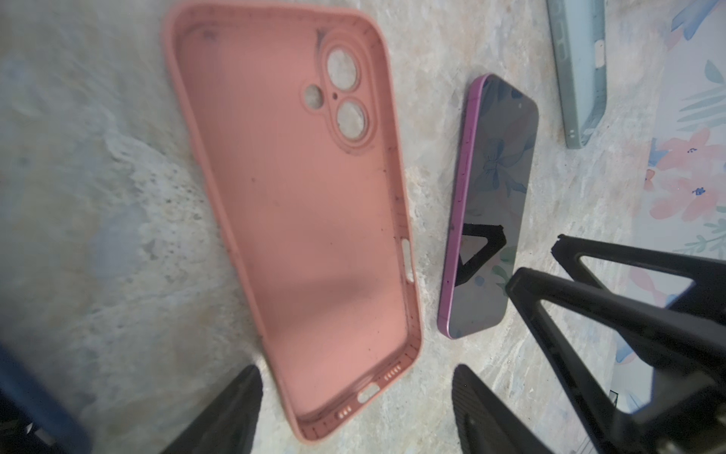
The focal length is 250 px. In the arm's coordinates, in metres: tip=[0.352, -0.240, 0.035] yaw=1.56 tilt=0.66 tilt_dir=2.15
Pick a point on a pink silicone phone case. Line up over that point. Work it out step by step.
Pink silicone phone case: pixel (306, 191)
Going straight down, the gripper lands at: (325, 349)
Error right in the picture ~ -0.009 m
Error up in the picture ~ 0.065 m
Picture right, in the arm's axes = (cos(yaw), sin(yaw)) = (cos(1.56), sin(1.56)) = (0.011, 1.000)
Picture up, in the arm's axes = (-sin(yaw), cos(yaw)) = (-1.000, 0.011)
Move = error right * picture right + error up * picture up = -0.009 * (0.011, 1.000) + 0.065 * (-1.000, 0.011) = (-0.065, -0.008) m
New position = tip + move = (0.352, -0.240) + (-0.065, -0.008) = (0.287, -0.248) m
Distance to move = sqrt((-0.065)**2 + (-0.008)**2) = 0.065 m
Lined up to begin with (within 0.02 m)? 0.065 >= 0.02, so no
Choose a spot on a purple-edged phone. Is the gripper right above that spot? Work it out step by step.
Purple-edged phone: pixel (503, 115)
Going straight down, the gripper lands at: (325, 349)
Error right in the picture ~ 0.113 m
Error up in the picture ~ 0.108 m
Picture right, in the arm's axes = (cos(yaw), sin(yaw)) = (cos(1.56), sin(1.56)) = (0.011, 1.000)
Picture up, in the arm's axes = (-sin(yaw), cos(yaw)) = (-1.000, 0.011)
Move = error right * picture right + error up * picture up = 0.113 * (0.011, 1.000) + 0.108 * (-1.000, 0.011) = (-0.107, 0.114) m
New position = tip + move = (0.352, -0.240) + (-0.107, 0.114) = (0.245, -0.126) m
Distance to move = sqrt((-0.107)**2 + 0.114**2) = 0.156 m
Lined up (within 0.02 m)? 0.156 >= 0.02, so no
